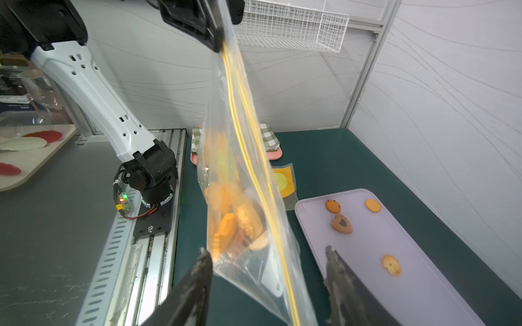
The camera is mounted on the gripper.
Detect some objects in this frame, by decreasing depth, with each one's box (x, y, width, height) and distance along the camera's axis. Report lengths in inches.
- green checkered cloth: [191, 124, 89, 31], 26.7 in
- round cookie: [365, 199, 16, 13], 21.7 in
- round cookie: [325, 200, 16, 14], 20.7 in
- round cookie: [331, 214, 22, 20], 19.3 in
- round cookie: [381, 255, 20, 21], 16.9 in
- light purple tray: [295, 189, 189, 137], 15.2 in

